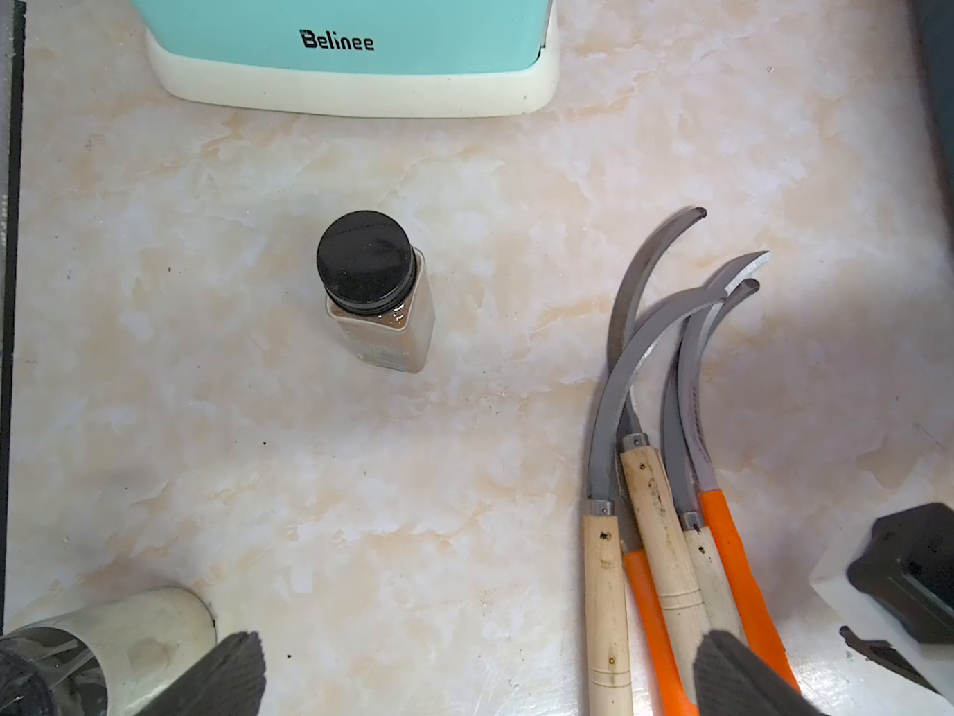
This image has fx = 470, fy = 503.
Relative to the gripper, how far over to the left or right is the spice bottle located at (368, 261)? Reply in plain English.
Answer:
45 mm left to line up with the spice bottle located at (368, 261).
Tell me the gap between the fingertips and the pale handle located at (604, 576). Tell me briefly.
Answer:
Looks like 184 mm.
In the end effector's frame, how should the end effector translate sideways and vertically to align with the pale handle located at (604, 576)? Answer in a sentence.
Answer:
The sideways and vertical offset from the gripper's axis to the pale handle located at (604, 576) is 73 mm right and 112 mm down.
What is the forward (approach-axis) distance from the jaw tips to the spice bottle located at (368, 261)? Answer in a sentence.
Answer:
It's 143 mm.
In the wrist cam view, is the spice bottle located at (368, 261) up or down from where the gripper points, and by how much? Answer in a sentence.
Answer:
Offset is 46 mm up.
